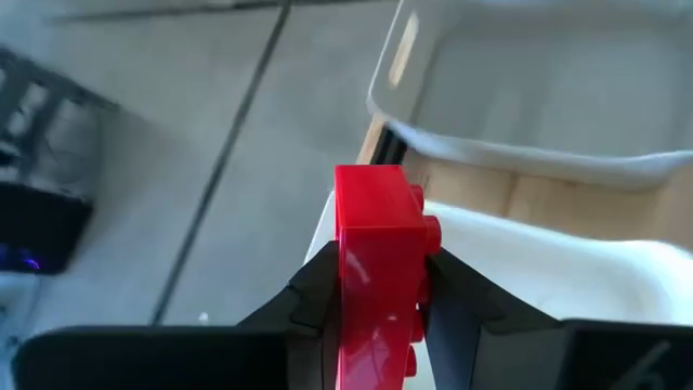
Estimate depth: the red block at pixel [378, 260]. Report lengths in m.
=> 0.08
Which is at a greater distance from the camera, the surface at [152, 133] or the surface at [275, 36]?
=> surface at [152, 133]
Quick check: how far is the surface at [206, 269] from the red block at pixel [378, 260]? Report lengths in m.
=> 1.45
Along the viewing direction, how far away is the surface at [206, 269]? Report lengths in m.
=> 1.39
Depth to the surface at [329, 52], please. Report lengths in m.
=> 1.43
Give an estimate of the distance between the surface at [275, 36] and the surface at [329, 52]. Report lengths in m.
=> 0.35
